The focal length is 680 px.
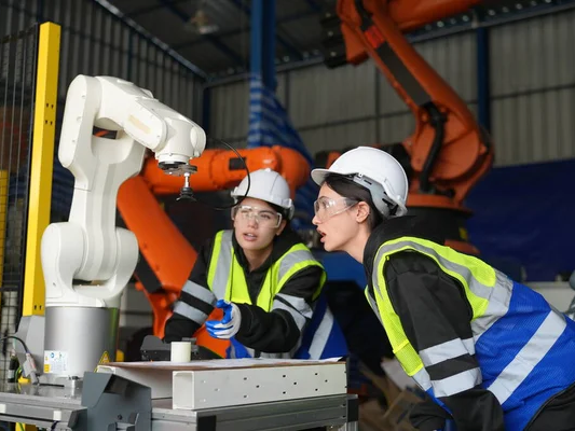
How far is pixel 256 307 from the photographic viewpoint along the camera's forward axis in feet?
7.61

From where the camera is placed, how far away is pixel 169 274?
12.6ft

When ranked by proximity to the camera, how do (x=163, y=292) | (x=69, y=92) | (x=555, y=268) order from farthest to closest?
(x=555, y=268), (x=163, y=292), (x=69, y=92)

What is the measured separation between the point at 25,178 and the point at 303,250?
112 cm

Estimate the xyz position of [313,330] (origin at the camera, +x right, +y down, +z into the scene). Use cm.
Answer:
(11, 48, 284)

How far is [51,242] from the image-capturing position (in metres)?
2.19

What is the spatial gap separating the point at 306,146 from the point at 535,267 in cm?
606

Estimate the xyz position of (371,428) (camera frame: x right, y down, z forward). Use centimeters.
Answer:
(59, 150, 480)

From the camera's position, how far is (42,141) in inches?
100

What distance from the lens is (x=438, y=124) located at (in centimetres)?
466

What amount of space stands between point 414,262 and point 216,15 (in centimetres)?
1134

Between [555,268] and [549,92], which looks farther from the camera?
[549,92]

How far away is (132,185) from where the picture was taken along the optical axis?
3.99 m

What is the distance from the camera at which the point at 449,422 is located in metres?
3.40

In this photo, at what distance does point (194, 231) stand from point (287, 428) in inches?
131

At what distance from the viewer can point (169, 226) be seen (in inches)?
158

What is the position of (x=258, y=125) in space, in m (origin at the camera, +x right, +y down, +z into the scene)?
(-0.22, -0.69, 5.19)

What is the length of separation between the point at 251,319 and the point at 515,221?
701 cm

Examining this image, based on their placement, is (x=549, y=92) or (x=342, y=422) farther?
(x=549, y=92)

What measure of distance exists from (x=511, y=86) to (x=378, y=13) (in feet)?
22.9

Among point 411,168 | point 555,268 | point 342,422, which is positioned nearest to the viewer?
point 342,422

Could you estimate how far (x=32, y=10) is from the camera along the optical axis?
11.0m

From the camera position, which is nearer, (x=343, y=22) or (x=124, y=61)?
(x=343, y=22)
